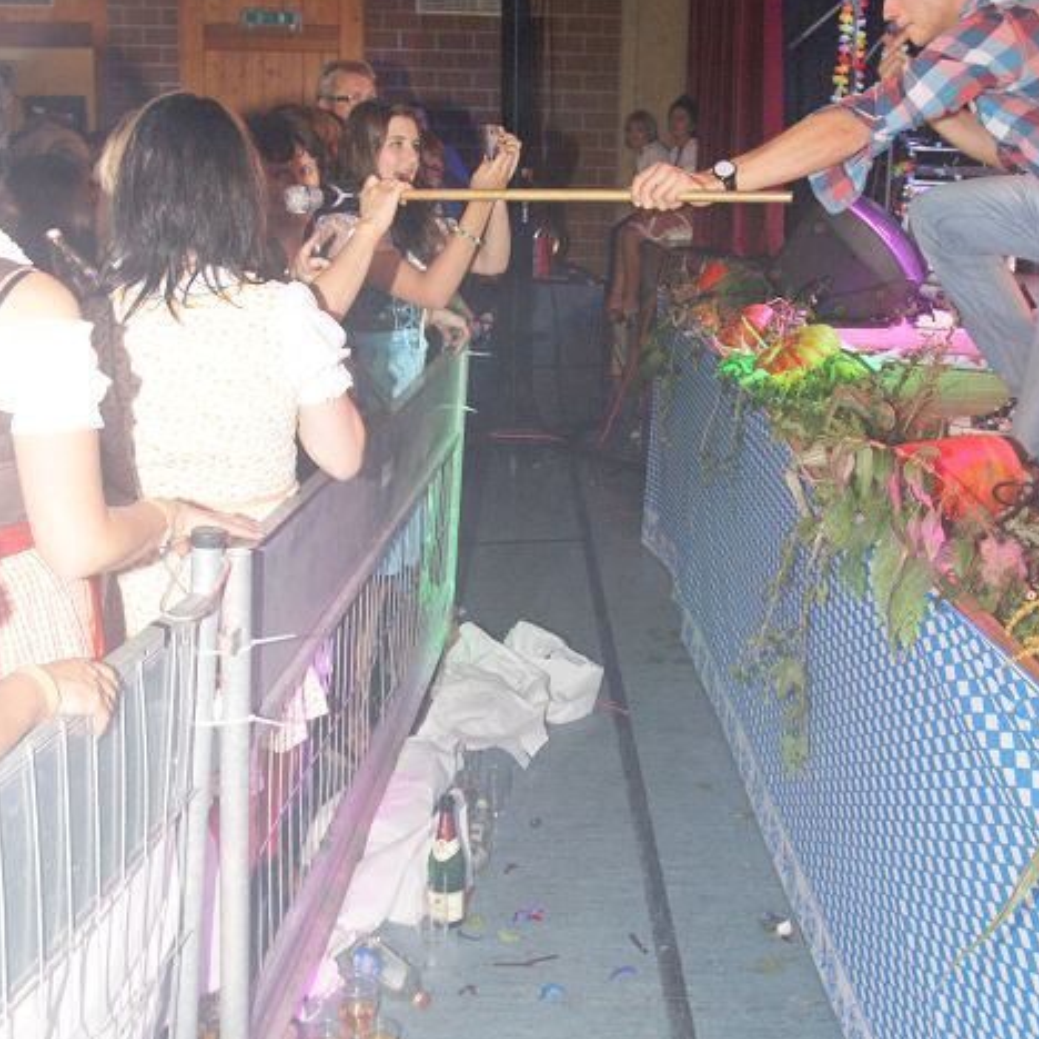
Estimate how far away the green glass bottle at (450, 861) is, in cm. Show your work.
Edge pixels: (449, 793), (448, 928)
Actual size ~ 30.2 cm
Apparent size = sqrt((449 - 448)**2 + (928 - 793)**2) = 135 px
Focal length ~ 1480 px
Distance = focal length * actual size / apparent size = 1480 * 30.2 / 135 = 331.1 cm
